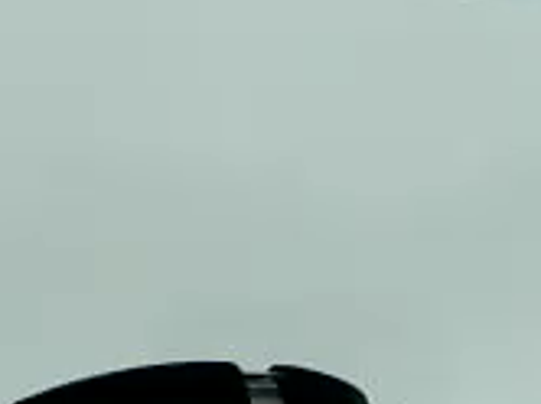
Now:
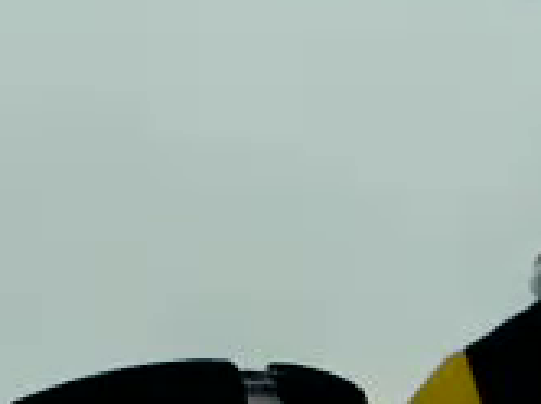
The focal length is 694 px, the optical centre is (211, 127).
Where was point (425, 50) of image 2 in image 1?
[426, 55]
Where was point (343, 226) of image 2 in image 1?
[344, 230]
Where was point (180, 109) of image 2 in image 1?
[182, 110]
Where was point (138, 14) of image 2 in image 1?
[140, 15]
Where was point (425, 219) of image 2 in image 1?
[425, 224]
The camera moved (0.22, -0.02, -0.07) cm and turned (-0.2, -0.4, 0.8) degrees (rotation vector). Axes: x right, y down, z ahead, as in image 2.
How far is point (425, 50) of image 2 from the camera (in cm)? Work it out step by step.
Match in image 1: (426, 55)
Lens distortion: too large to triangulate
Depth ≈ 33.5 cm
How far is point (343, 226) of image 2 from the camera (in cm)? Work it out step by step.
Match in image 1: (344, 230)
Lens distortion: small
Without the rotation = (344, 230) rotated by (0.2, 0.4, -0.8) degrees = (350, 226)
Disparity in x = 350 - 343 = 7 px, too small to triangulate
Depth ≈ 23.7 cm
